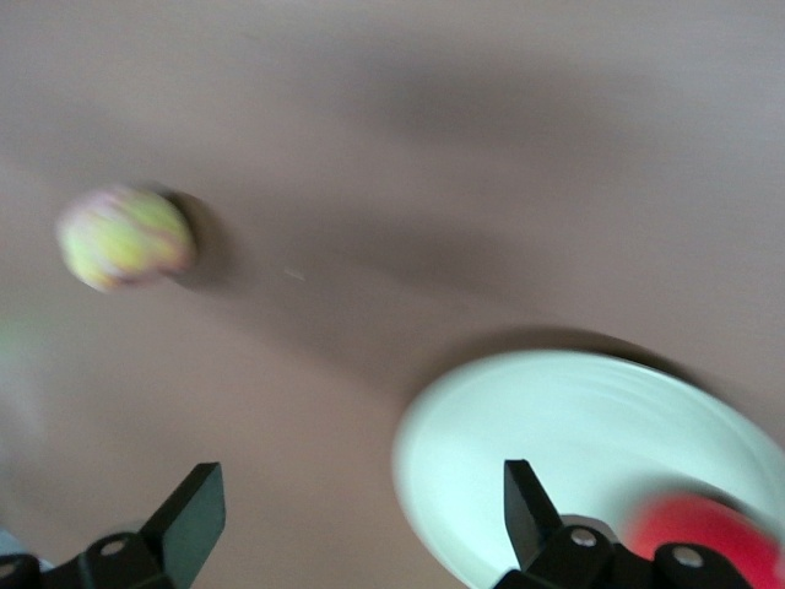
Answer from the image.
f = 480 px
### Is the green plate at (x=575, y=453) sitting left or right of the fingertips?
right

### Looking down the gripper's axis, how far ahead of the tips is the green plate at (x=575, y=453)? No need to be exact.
12 centimetres

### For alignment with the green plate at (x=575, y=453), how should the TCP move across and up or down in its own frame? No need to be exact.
12 centimetres right, then 5 centimetres down

